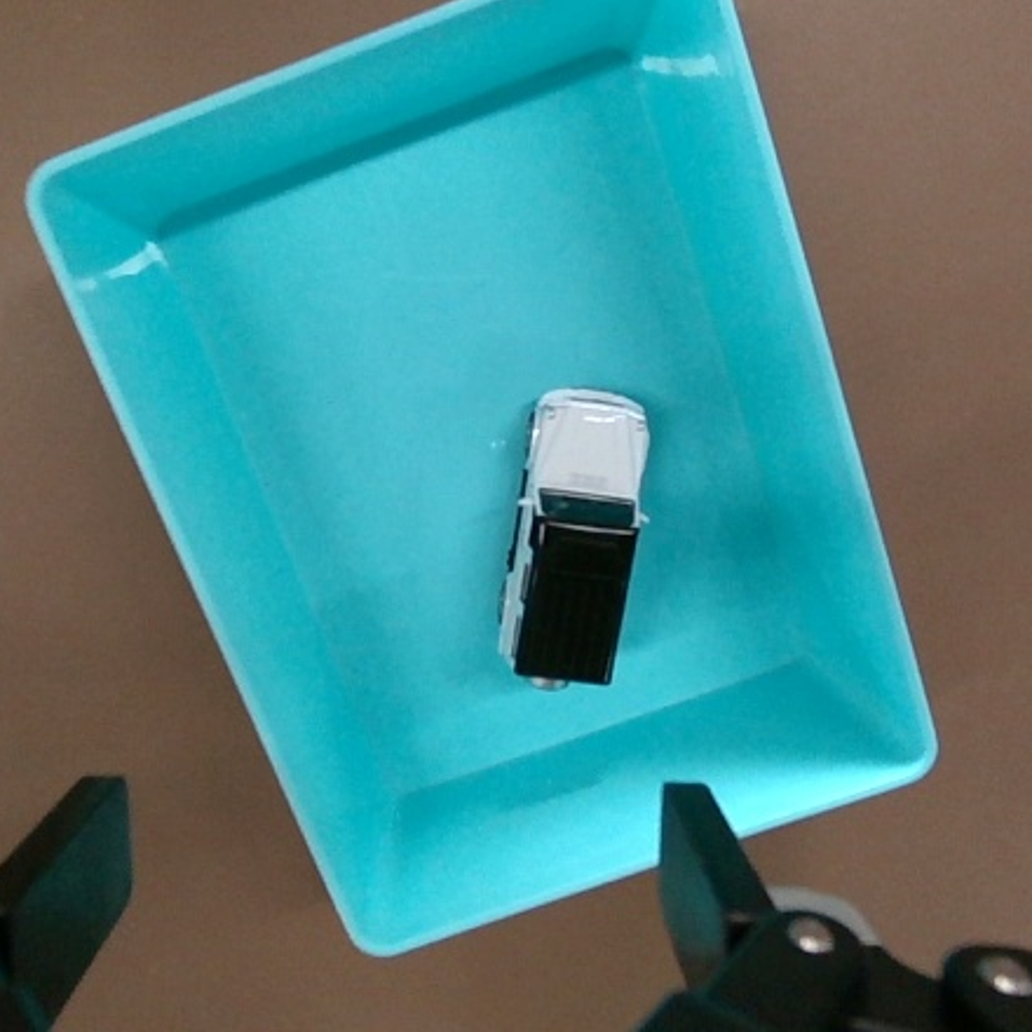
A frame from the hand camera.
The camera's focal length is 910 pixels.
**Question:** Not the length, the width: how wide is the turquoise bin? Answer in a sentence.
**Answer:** I'd estimate 9.6 in.

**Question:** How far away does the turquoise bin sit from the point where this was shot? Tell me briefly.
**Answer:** 13.0 in.

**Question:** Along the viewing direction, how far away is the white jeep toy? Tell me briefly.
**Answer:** About 14.8 in from the camera.

